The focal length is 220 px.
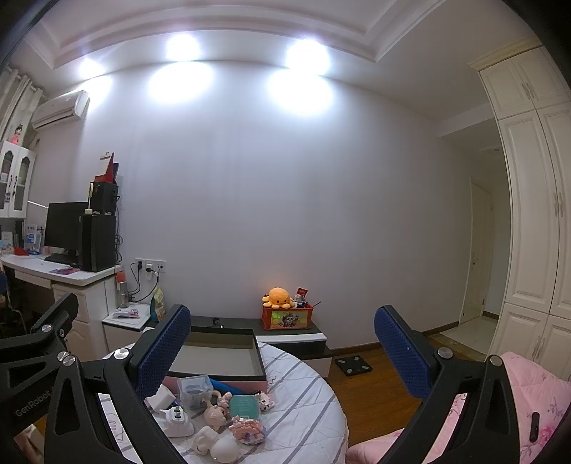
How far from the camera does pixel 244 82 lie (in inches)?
57.10

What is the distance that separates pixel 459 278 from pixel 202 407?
315.9 cm

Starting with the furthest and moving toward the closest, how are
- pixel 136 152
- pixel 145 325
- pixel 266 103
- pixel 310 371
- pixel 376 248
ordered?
pixel 376 248
pixel 266 103
pixel 136 152
pixel 145 325
pixel 310 371

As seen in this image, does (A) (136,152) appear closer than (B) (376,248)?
Yes

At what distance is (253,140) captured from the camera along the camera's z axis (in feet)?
4.936

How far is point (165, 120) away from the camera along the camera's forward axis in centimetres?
133.0

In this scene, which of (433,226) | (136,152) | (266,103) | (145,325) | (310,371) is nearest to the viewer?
(310,371)

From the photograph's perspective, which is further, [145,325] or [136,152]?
[136,152]

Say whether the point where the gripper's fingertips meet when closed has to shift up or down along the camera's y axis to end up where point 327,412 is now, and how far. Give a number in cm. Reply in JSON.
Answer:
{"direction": "down", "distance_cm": 29.0}

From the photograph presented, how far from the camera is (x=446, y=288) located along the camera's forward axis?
2111 millimetres

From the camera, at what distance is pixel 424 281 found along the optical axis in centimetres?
198.6

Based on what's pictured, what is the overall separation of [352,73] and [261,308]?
2.192 m

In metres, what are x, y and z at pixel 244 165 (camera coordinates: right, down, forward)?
(-0.256, -0.565, 1.502)

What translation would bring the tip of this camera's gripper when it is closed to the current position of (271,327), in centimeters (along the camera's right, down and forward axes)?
(-6.3, 51.9, 126.9)

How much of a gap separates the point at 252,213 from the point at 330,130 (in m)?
0.963

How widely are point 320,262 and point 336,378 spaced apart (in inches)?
36.02

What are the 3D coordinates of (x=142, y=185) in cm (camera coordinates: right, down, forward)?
(-100.1, -42.4, 132.9)

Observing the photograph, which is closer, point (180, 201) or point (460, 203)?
point (180, 201)

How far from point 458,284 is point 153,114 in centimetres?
381.1

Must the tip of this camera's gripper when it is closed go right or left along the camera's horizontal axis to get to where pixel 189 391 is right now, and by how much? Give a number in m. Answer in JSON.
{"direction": "left", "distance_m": 0.141}

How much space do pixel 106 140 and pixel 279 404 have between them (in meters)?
2.009

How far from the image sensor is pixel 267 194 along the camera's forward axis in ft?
5.099

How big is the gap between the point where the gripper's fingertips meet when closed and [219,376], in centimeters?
36.2

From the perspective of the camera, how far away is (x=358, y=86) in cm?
164.8

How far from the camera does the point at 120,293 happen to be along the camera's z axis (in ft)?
3.950

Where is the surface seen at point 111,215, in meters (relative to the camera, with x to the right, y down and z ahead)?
(-1.142, -0.192, 1.163)

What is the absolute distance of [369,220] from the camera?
1768mm
